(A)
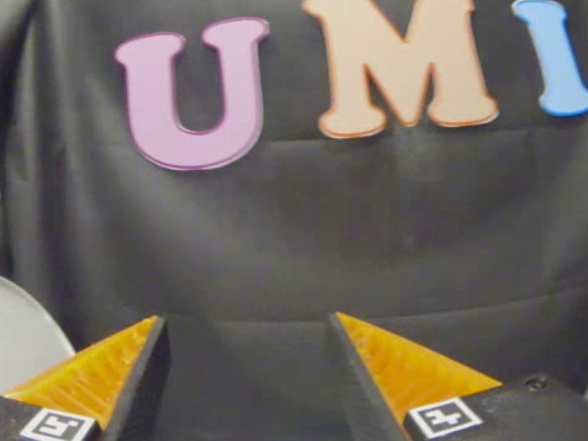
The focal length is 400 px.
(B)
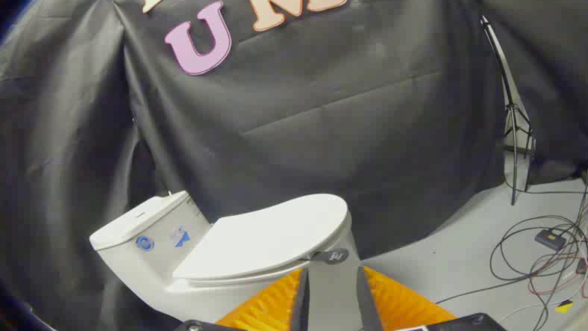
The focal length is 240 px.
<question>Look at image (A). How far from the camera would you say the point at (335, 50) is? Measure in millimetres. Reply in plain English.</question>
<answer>Along the camera's viewing axis, the point at (335, 50) is 681 mm out.</answer>
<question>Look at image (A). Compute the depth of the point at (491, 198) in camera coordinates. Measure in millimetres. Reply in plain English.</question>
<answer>The camera's distance to the point at (491, 198) comes out to 695 mm.</answer>
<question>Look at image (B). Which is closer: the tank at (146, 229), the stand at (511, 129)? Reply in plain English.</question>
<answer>Of the tank at (146, 229) and the stand at (511, 129), the shallower in depth is the tank.</answer>
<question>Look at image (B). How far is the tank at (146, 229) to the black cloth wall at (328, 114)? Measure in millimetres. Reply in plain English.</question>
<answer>Going straight from the tank at (146, 229) to the black cloth wall at (328, 114) covers 703 mm.</answer>
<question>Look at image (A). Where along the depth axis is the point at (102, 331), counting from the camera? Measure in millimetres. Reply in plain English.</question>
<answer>In camera coordinates, the point at (102, 331) has a depth of 736 mm.</answer>
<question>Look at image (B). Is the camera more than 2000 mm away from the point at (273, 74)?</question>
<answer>no</answer>
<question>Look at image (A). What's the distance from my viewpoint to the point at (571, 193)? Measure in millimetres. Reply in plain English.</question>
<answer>The range from the camera to the point at (571, 193) is 687 mm.</answer>
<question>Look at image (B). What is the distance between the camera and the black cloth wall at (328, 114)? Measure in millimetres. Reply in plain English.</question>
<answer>The black cloth wall at (328, 114) has a depth from the camera of 826 mm.</answer>
